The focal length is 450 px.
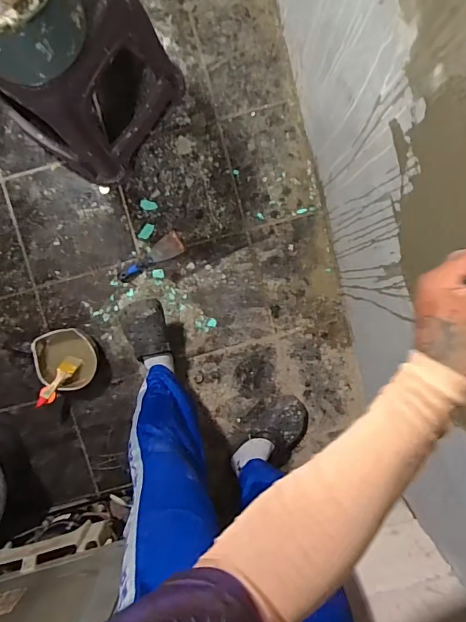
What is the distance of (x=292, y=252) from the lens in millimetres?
1233

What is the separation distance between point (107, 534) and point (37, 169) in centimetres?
95.0

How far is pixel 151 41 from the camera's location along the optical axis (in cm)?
93.8

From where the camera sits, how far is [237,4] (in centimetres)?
117.5

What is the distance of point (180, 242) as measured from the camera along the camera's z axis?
122.4 centimetres

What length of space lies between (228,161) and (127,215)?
0.312 meters

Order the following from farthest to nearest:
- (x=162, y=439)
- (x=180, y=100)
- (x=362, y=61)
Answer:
(x=180, y=100)
(x=162, y=439)
(x=362, y=61)

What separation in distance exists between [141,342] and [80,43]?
0.635 metres

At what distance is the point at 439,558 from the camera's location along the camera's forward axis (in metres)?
0.924

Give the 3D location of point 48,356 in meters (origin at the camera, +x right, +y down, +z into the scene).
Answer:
(-0.495, 0.120, 1.199)

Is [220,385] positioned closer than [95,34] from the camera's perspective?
No

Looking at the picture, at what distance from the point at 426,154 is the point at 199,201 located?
2.399 feet

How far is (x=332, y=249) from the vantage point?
47.50 inches

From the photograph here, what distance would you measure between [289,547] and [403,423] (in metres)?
0.127

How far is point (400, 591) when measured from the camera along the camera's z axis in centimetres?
88.2

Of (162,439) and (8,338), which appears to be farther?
(8,338)

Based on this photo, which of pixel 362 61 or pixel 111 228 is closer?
pixel 362 61

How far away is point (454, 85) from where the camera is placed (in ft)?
1.583

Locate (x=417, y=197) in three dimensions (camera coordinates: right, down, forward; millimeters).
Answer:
(264, -163, 641)

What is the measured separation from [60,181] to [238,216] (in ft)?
1.625

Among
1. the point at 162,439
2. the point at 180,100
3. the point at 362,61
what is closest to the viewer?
the point at 362,61

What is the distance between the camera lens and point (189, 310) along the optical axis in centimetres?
123.7

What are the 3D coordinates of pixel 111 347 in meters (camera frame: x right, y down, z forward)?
(-0.336, 0.102, 1.242)
